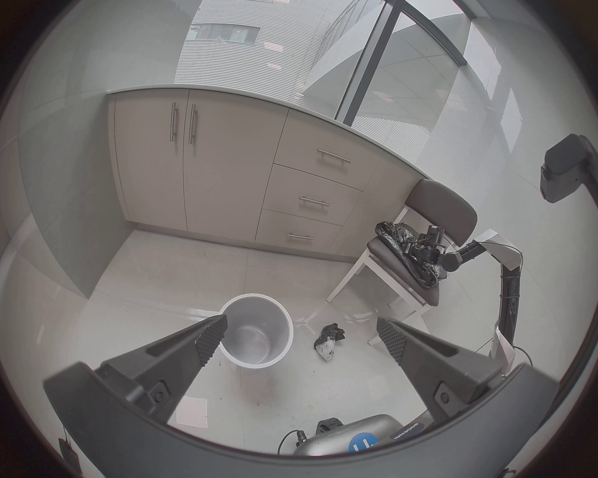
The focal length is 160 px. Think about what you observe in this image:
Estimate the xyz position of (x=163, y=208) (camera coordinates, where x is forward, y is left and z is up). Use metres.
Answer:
(0.645, 0.677, 0.152)

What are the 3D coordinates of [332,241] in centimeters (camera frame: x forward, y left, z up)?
(95.7, -20.2, -1.2)

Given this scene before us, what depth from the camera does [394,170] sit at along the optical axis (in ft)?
2.201

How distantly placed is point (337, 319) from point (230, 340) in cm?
55.1

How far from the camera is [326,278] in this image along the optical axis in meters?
1.007

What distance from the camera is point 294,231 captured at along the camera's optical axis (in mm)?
862

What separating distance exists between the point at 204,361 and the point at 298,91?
4.158 feet

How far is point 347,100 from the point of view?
79.9 cm

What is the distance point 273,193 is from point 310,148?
25.1cm

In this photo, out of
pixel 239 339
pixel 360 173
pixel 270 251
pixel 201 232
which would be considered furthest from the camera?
pixel 270 251

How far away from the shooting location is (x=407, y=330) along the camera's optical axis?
68 mm

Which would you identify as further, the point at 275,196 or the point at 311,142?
the point at 275,196

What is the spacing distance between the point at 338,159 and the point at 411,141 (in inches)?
39.24

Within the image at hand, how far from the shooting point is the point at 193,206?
675mm

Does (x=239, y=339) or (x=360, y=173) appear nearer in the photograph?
(x=239, y=339)

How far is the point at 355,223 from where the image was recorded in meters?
0.878

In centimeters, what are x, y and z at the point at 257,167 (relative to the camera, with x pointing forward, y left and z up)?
(60.7, 17.0, 29.3)

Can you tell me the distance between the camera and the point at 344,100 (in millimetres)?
829

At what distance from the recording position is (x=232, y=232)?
2.662 feet

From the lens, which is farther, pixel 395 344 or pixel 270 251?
pixel 270 251

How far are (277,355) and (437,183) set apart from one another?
101.2cm

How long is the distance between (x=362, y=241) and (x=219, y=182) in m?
0.873

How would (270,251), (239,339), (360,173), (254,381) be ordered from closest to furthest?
(254,381) < (239,339) < (360,173) < (270,251)
